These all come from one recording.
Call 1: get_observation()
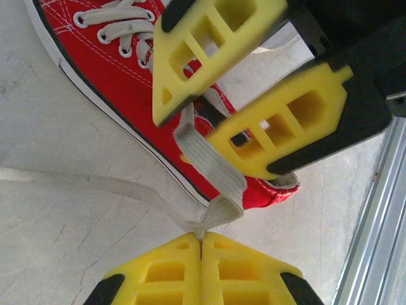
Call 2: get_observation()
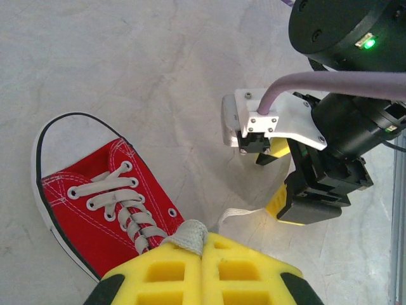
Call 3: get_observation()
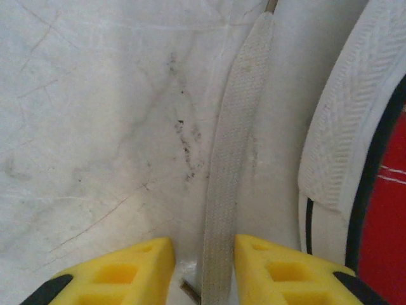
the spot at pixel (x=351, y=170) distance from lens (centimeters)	6.7
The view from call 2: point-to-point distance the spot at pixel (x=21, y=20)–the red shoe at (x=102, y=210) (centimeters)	26.7
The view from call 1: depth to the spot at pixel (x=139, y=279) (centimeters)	6.2
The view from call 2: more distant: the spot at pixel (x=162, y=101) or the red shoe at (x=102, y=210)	spot at pixel (x=162, y=101)
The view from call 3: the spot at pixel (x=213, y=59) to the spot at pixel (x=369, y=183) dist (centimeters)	5.9
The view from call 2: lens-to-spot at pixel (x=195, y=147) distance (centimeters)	29.1
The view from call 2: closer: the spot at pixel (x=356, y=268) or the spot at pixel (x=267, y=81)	spot at pixel (x=356, y=268)
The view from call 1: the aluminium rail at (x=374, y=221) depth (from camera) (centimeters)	29.4
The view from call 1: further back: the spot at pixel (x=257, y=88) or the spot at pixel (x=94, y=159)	spot at pixel (x=257, y=88)
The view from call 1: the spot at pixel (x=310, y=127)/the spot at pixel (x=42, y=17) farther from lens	spot at pixel (x=42, y=17)
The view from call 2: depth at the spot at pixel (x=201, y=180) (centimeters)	27.2
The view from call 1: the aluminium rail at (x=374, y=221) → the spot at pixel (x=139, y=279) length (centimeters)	32.6
